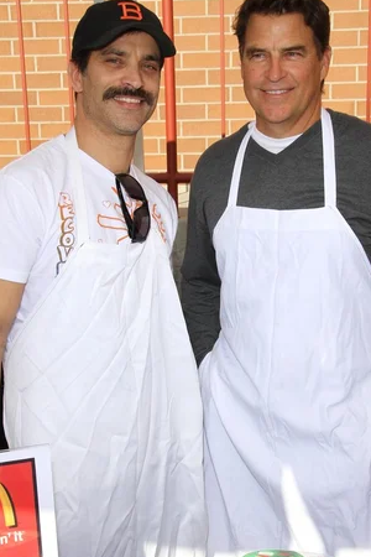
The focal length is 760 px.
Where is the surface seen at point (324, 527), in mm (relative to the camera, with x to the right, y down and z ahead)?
(328, 588, 1764)

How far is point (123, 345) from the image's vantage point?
1.61 meters

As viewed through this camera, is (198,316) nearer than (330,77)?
Yes

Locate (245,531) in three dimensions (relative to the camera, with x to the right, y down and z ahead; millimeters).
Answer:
(147, 621, 1839)

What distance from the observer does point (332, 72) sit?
14.0 feet

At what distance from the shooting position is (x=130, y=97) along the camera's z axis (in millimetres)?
1755

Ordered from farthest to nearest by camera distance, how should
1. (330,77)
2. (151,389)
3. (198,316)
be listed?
(330,77)
(198,316)
(151,389)

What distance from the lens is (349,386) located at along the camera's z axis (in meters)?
1.70

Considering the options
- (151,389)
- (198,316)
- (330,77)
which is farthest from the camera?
(330,77)

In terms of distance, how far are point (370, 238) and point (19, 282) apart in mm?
794

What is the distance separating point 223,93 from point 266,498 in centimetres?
191

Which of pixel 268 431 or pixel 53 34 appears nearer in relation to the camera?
pixel 268 431

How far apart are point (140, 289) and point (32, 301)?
231 millimetres

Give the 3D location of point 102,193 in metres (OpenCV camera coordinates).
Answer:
(-0.18, -0.19, 1.69)

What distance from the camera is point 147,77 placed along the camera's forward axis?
1.81m

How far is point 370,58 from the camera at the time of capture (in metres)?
3.12

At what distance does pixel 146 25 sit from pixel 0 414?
125cm

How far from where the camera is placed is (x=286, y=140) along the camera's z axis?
5.94 ft

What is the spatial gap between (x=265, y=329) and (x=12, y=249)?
591 mm

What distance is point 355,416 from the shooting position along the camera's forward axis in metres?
1.70

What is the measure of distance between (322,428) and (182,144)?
2903 mm

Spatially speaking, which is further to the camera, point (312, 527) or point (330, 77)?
point (330, 77)

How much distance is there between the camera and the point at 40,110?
181 inches
